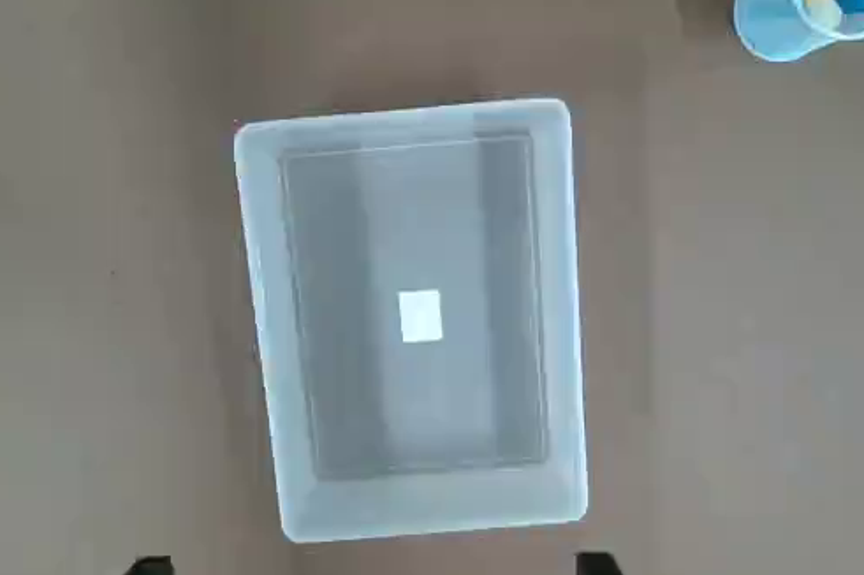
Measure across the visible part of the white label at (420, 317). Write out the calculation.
Physical span ≈ 4.6 cm
Opposite edges: (418, 290), (422, 341)
Span in the image = √((422 − 418)² + (341 − 290)²) = 51 px
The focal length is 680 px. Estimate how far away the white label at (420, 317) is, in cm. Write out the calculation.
Distance = focal length × physical span ÷ span in the image = 680 × 4.6 ÷ 51 = 61.3 cm
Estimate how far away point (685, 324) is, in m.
0.605
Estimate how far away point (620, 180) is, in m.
0.585
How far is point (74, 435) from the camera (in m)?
0.627
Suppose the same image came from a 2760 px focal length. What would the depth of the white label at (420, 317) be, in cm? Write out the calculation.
Distance = focal length × physical span ÷ span in the image = 2760 × 4.6 ÷ 51 = 248.9 cm
